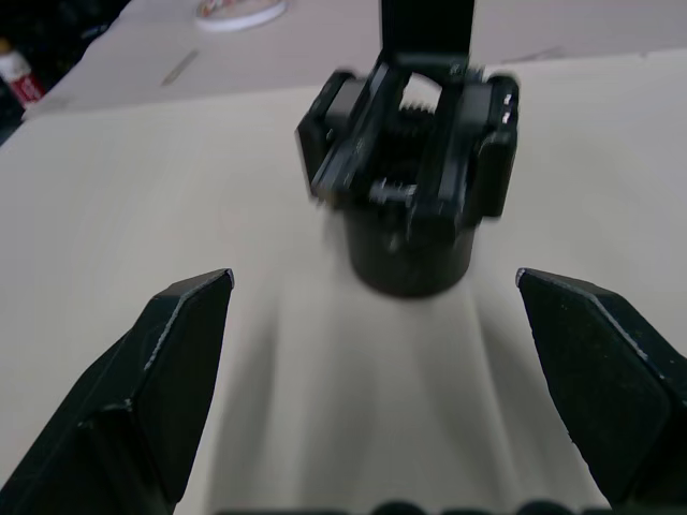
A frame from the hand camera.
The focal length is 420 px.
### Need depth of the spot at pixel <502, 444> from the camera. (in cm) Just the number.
11.2

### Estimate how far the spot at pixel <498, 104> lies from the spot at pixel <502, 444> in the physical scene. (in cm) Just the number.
9.2

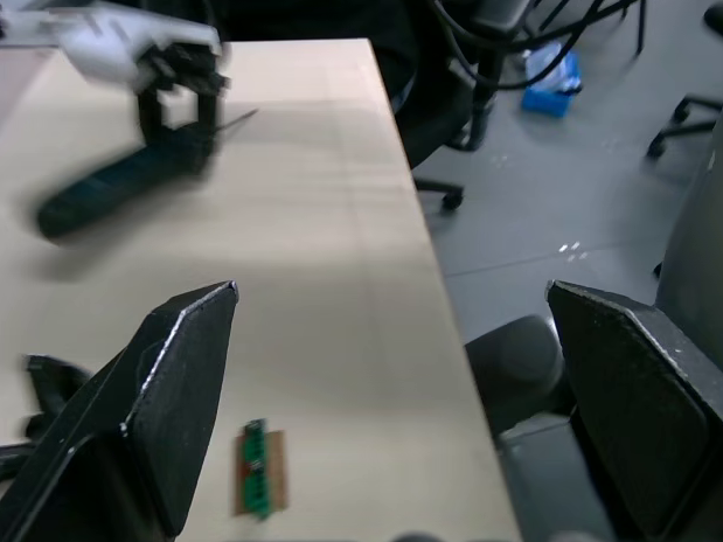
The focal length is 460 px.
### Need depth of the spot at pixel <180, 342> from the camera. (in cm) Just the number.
7.0

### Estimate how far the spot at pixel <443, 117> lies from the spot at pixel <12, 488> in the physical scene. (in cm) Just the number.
91.6

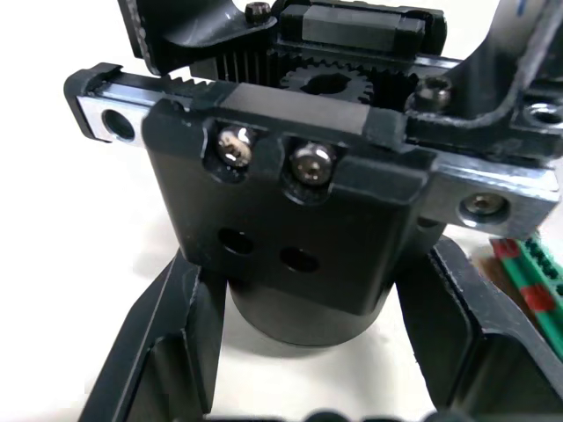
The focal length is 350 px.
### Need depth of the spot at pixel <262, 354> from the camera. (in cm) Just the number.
9.4

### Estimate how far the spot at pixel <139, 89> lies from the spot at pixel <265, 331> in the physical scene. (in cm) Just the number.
6.5

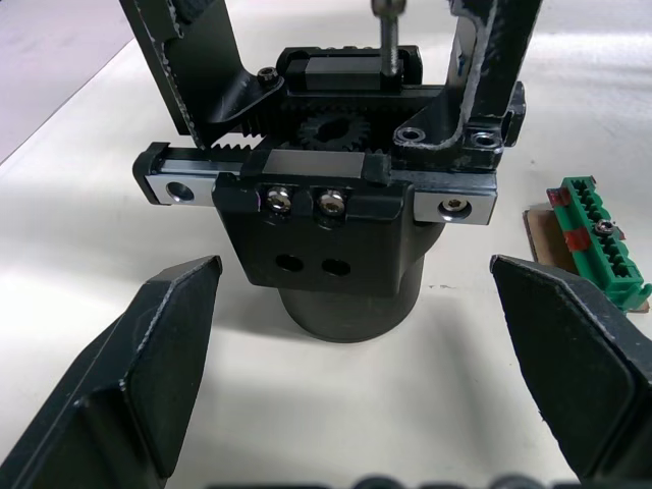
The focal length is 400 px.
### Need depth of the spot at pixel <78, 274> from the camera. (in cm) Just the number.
14.8

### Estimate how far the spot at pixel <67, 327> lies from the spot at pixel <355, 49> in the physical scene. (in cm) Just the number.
12.6

